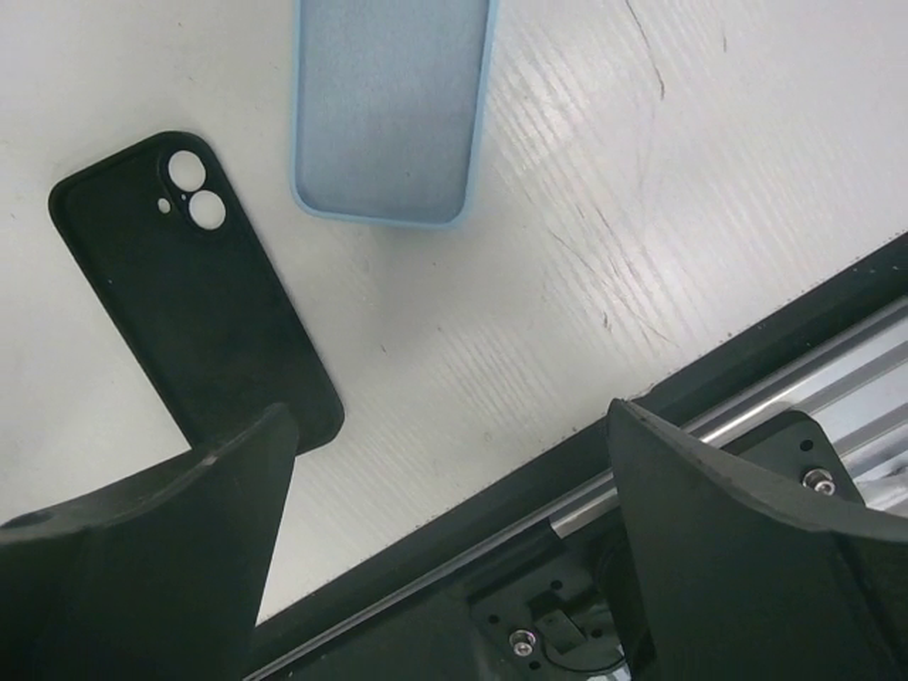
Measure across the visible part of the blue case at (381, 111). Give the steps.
True size ≈ 7.4 cm
Edges: (295, 109), (481, 114)
Apparent size = sqrt((481 - 295)^2 + (114 - 109)^2) = 186 px
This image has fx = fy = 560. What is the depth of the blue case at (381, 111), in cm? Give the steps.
Distance = focal length * true size / apparent size = 560 * 7.4 / 186 = 22.3 cm
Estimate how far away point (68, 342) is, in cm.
25.7
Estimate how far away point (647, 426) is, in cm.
12.1
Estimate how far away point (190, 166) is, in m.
0.228
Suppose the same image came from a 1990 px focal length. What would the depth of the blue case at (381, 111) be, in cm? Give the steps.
Distance = focal length * true size / apparent size = 1990 * 7.4 / 186 = 79.2 cm
